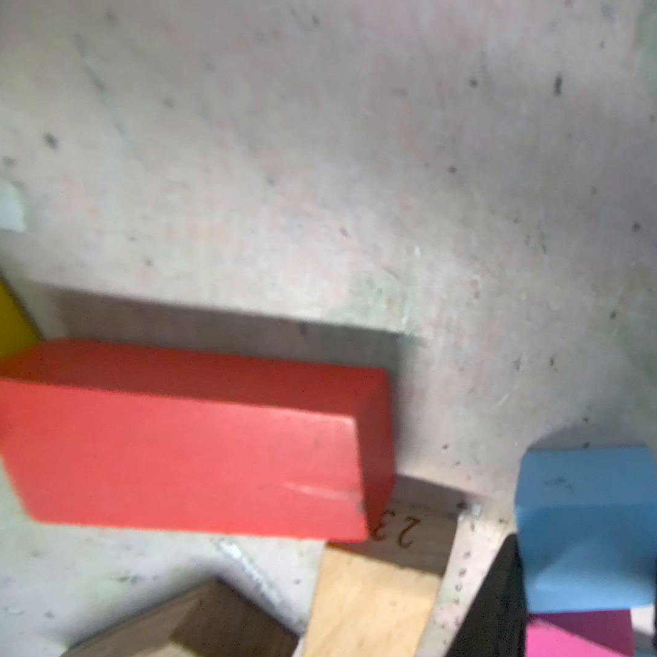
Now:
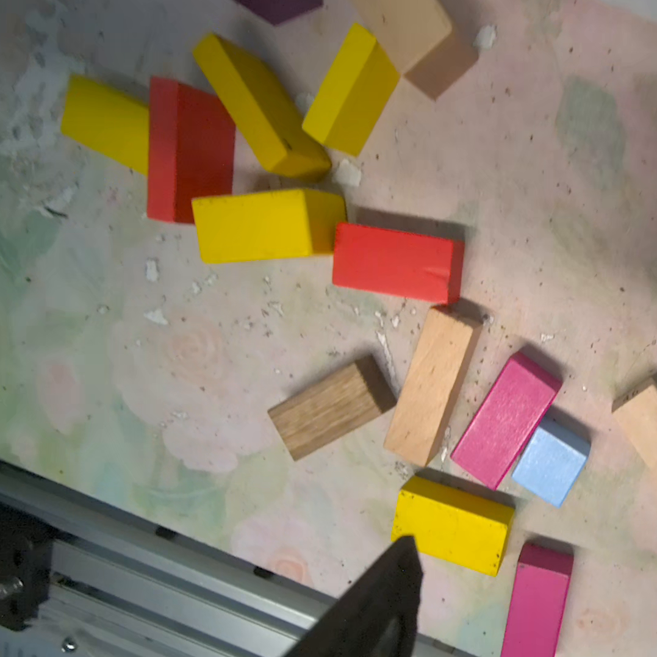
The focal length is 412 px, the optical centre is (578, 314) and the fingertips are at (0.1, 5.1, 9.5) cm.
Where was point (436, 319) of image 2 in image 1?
[348, 568]
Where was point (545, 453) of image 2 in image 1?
out of view
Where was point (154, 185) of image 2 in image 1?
out of view
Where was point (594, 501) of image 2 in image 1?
out of view
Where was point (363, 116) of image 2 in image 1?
out of view
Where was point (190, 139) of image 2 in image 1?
out of view
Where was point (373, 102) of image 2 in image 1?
out of view
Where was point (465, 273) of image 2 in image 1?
[401, 432]
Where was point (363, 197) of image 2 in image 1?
[56, 264]
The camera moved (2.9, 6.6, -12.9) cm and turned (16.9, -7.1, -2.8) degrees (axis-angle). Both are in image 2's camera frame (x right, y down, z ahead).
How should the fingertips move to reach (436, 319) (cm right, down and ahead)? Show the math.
In image 1: (348, 568)
Lens distortion: small
Without the rotation = (348, 568) rotated by (-16.9, 7.1, 2.8) degrees = (344, 736)
Shift in y = 736 − 319 = 417 px
Pixels from centre = 736 − 314 = 422 px
Depth = (focal length × move down − pixels from centre × move ahead) ÷ shift = (412 × 6.6 − 422 × (-12.9)) ÷ 417 = (2719.2 − (-5443.8)) ÷ 417 = 8163 ÷ 417 = 19.6 cm
Right of the camera = (x − centre x) × depth ÷ focal length = (436 − 578) × 19.6 ÷ 412 = -6.8 cm
Down from the camera = (y − centre y) × depth ÷ focal length = (319 − 314) × 19.6 ÷ 412 = 0.2 cm
Offset = (right, down, depth) − fingertips = (-6.8, 0.2, 19.6) − (0.1, 5.1, 9.5) = (-6.9, -4.9, 10.1) cm
Would the fingertips close on that exact spot? no
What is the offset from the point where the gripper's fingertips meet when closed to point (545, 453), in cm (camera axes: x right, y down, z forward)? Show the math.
In image 1: out of view, so can't triangulate
Estimated depth ≈ 20.2 cm
Right of the camera ≈ -1.6 cm
Down from the camera ≈ 6.4 cm
Offset = (right, down, depth) − fingertips = (-1.6, 6.4, 20.2) − (0.1, 5.1, 9.5) = (-1.7, 1.3, 10.7) cm
Would the fingertips close on that exact spot? no
